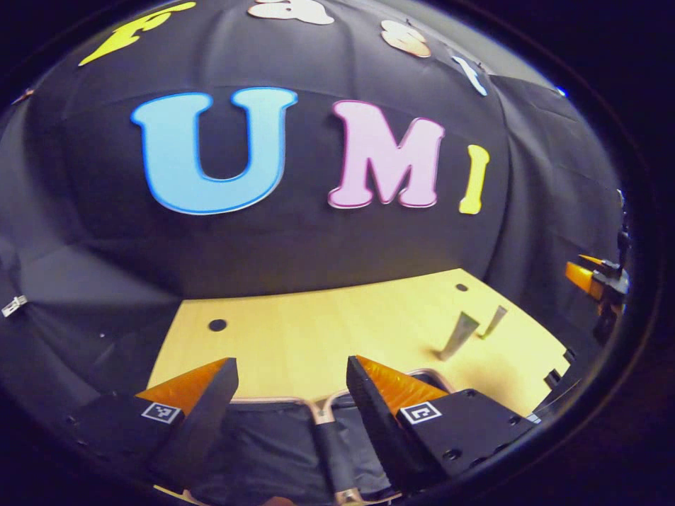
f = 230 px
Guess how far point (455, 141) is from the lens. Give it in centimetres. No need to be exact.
59 cm.
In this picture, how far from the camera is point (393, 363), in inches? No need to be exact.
18 in.
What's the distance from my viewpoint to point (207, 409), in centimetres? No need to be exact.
7 cm.
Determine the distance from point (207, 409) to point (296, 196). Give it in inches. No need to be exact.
19 in.
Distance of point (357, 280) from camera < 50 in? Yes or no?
Yes.
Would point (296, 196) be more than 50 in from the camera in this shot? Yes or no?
No.
